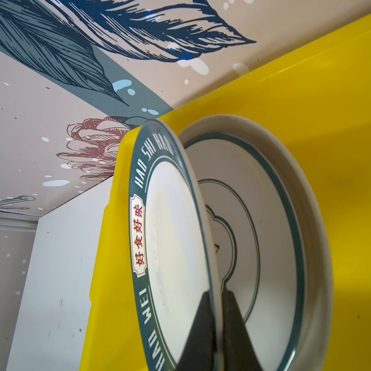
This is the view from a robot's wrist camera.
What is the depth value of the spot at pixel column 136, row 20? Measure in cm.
Estimated at 22.1 cm.
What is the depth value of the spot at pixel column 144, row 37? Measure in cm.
Estimated at 23.5 cm.
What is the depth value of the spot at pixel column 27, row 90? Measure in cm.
Estimated at 30.6 cm.
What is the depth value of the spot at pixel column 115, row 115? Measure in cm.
Estimated at 34.1 cm.
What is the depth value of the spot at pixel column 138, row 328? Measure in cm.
Estimated at 22.6 cm.
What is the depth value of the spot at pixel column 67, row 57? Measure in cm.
Estimated at 26.2 cm.
